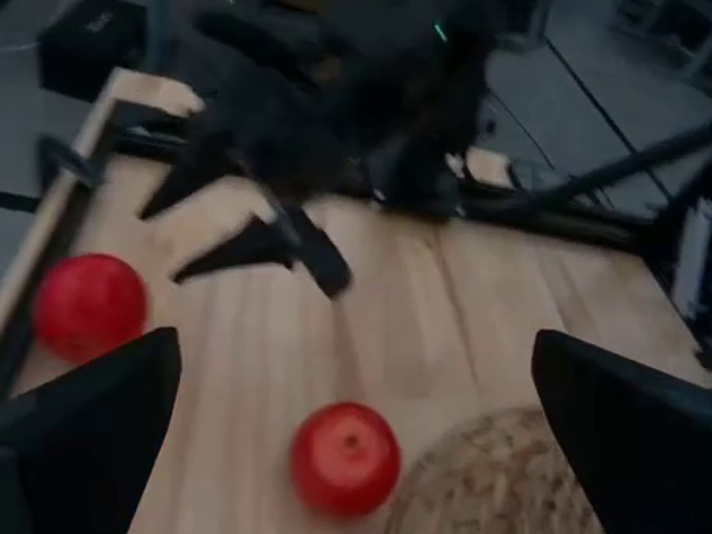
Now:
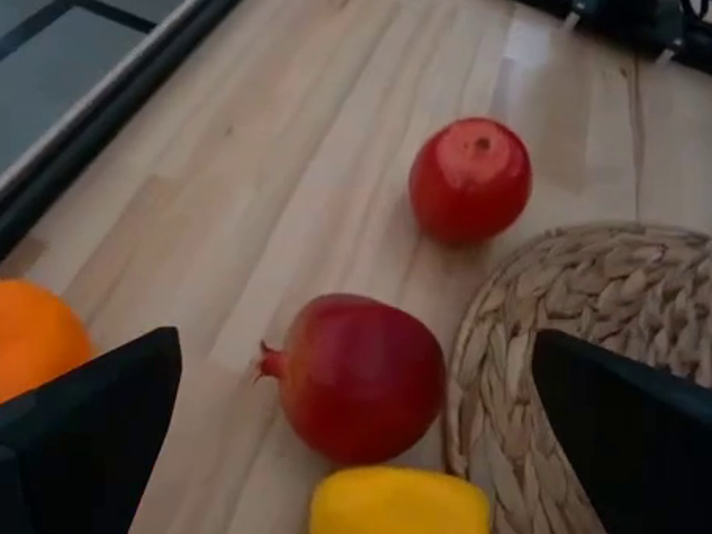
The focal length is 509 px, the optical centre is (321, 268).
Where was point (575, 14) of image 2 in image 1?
[377, 203]
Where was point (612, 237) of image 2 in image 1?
[471, 444]
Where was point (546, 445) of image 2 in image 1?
out of view
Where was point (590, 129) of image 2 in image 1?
[420, 319]
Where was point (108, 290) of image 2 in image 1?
out of view
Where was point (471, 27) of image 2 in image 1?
hidden
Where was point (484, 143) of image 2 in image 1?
[352, 441]
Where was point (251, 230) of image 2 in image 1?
out of view
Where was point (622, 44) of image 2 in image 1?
[419, 214]
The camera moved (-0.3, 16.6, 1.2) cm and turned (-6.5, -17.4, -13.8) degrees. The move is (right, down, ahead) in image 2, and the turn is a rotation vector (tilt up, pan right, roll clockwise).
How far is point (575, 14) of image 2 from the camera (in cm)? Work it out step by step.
In image 1: (377, 203)
Lens distortion: small
Corrected for the turn = (377, 203) rotated by (6.5, 17.4, 13.8) degrees = (569, 172)
Disparity in y = 172 - 14 = 158 px
Pixels from centre = 172 - 268 = -96 px
Depth = (focal length * move down - pixels from centre * move ahead) / disparity = (509 * 16.6 - (-96) * 1.2) / 158 = (8449.4 - (-115.2)) / 158 = 8564.6 / 158 = 54.2 cm
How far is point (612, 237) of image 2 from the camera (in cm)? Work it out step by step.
In image 1: (471, 444)
Lens distortion: small
Corrected for the turn = (471, 444) rotated by (6.5, 17.4, 13.8) degrees = (603, 453)
Disparity in y = 453 - 237 = 216 px
Pixels from centre = 453 - 268 = 185 px
Depth = (focal length * move down - pixels from centre * move ahead) / disparity = (509 * 16.6 - 185 * 1.2) / 216 = (8449.4 - 222) / 216 = 8227.4 / 216 = 38.1 cm
